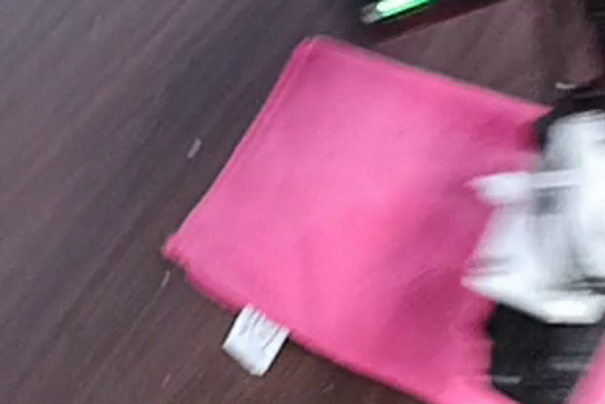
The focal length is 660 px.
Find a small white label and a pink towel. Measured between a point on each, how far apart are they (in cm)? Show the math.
Small white label: pixel (256, 338), depth ≈ 29.7 cm
Pink towel: pixel (342, 217), depth ≈ 31.0 cm
Difference in the image plane ≈ 6.9 cm
Depth difference = 31.0 - 29.7 = 1.3 cm
Straight-line distance = sqrt(difference in the image plane^2 + depth difference^2) = sqrt(6.9^2 + 1.3^2) = 7.0 cm
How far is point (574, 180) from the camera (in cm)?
16.8
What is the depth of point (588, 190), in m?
0.163
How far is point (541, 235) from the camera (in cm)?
16.8
